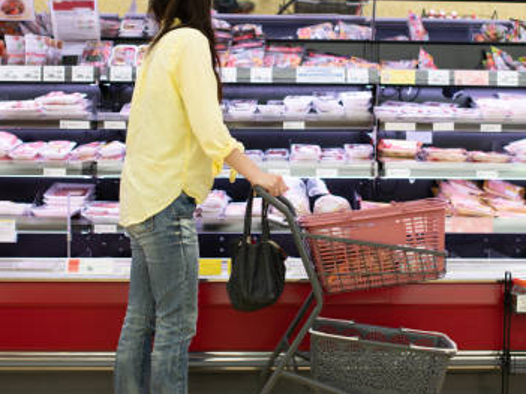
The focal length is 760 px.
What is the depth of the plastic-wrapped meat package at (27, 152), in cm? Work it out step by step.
Edge pixels: (8, 156), (46, 143)
Physical span ≈ 20.1 cm
Span in pixels = √((46 − 8)² + (156 − 143)²) = 40 px
Distance = focal length × physical span / span in pixels = 760 × 20.1 / 40 = 381.9 cm
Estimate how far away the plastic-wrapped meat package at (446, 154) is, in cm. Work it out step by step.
Edge pixels: (419, 153), (468, 156)
Physical span ≈ 25.9 cm
Span in pixels = √((468 − 419)² + (156 − 153)²) = 49 px
Distance = focal length × physical span / span in pixels = 760 × 25.9 / 49 = 401.7 cm
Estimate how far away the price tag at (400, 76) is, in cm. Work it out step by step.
Edge pixels: (379, 75), (416, 77)
Physical span ≈ 18.8 cm
Span in pixels = √((416 − 379)² + (77 − 75)²) = 37 px
Distance = focal length × physical span / span in pixels = 760 × 18.8 / 37 = 386.2 cm
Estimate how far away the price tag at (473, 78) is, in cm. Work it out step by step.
Edge pixels: (453, 78), (489, 78)
Physical span ≈ 18.7 cm
Span in pixels = 489 − 453 = 36 px
Distance = focal length × physical span / span in pixels = 760 × 18.7 / 36 = 394.8 cm
